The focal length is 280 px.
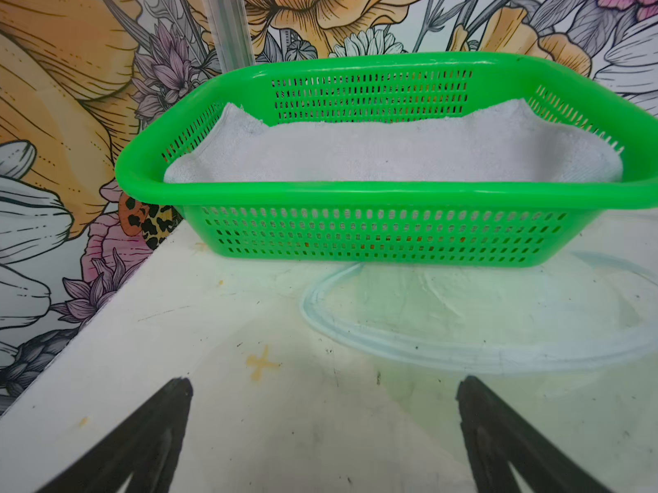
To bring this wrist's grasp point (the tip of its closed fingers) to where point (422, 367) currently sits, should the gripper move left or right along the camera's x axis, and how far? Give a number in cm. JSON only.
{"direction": "right", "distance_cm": 6.3}

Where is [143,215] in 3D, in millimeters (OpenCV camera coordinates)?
(-214, -33, 315)

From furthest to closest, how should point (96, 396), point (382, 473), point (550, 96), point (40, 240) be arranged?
point (550, 96)
point (40, 240)
point (96, 396)
point (382, 473)

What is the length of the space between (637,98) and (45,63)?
0.605 meters

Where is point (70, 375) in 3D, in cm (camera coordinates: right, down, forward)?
(-18.1, 8.4, 19.3)

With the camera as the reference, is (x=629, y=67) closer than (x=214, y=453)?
No

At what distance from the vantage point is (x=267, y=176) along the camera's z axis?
0.243 m

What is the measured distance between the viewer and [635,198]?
139mm

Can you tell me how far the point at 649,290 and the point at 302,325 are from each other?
0.260 m

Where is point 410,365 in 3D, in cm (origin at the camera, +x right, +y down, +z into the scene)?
(5.3, 7.3, 18.5)

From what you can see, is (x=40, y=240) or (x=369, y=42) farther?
(x=369, y=42)

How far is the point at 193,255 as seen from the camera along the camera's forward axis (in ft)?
0.867

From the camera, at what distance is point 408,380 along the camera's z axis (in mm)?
179

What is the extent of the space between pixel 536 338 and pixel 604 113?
168 millimetres

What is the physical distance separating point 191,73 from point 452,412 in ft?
1.417

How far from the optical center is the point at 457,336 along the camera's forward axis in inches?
7.74

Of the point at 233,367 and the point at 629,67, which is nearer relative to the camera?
the point at 233,367

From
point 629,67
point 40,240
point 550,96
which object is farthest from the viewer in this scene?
point 629,67

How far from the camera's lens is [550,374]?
177 mm

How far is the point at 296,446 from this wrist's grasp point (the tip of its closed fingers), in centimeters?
8.7

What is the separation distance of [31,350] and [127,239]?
0.382 feet

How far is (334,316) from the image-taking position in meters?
0.213

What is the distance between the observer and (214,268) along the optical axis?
0.827 feet

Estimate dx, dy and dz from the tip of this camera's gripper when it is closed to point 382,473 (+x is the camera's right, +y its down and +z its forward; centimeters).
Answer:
(3.0, 6.3, 5.4)

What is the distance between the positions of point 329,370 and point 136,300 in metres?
0.172

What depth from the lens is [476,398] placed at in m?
0.088

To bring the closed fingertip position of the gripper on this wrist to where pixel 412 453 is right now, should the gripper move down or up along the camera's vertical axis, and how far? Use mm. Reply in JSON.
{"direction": "down", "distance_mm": 57}
